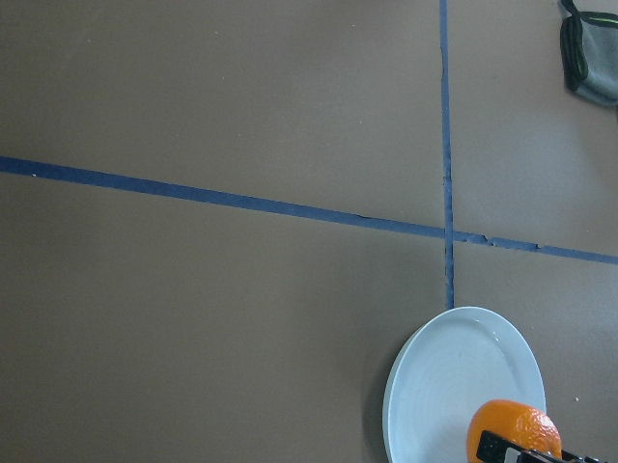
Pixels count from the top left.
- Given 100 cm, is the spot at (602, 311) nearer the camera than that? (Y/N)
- Y
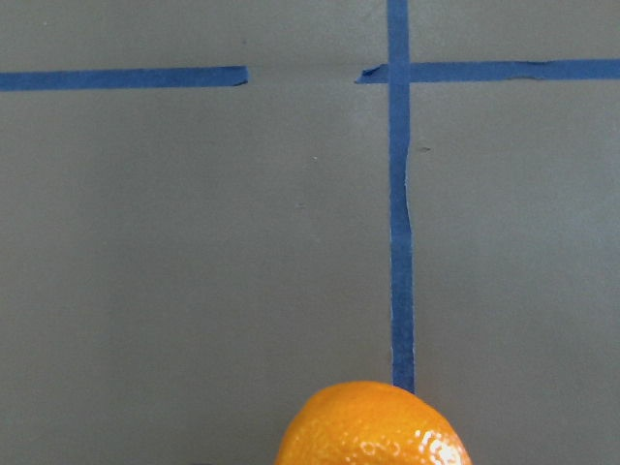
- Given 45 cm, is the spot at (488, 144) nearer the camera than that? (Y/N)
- Y
